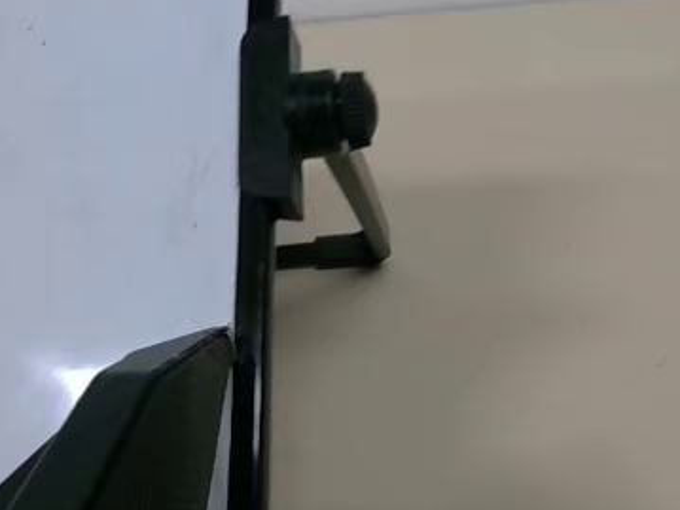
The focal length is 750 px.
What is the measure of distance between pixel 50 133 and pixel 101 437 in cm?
7.6

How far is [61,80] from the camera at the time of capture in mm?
135

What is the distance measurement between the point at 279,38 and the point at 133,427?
0.221 ft

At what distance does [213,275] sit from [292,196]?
0.02 metres

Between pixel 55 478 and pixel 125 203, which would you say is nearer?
pixel 55 478

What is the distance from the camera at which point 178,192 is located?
123mm

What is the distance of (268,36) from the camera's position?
0.381ft

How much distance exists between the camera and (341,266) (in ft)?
0.82

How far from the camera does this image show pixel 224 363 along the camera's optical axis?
101 millimetres

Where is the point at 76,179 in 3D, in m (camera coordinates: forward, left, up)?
(0.127, 0.043, 0.012)

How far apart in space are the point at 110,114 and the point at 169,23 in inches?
0.78

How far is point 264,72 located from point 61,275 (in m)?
0.04

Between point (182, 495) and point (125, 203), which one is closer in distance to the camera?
point (182, 495)

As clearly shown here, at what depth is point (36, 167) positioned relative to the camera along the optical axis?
12.9 cm

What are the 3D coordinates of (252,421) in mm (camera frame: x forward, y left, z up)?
(101, 12, -22)

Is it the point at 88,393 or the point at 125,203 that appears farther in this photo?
the point at 125,203

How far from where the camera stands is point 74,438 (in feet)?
0.23

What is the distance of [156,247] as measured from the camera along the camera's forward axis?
12.0 cm

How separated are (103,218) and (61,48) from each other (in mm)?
36

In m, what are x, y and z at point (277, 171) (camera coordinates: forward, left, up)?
(0.110, 0.009, 0.012)

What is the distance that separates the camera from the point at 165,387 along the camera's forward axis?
0.08 m
